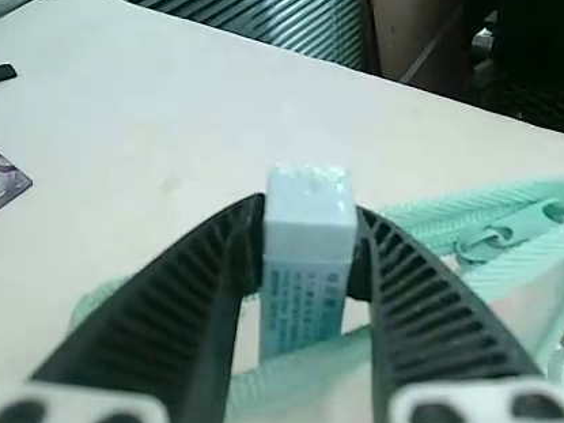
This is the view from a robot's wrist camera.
The longest measurement of the eraser is around 3.9 centimeters.
The photo places the eraser at a depth of 12.4 centimeters.
Edge to edge, the eraser spans 1.7 centimeters.
The depth of the pouch is 18.3 centimeters.
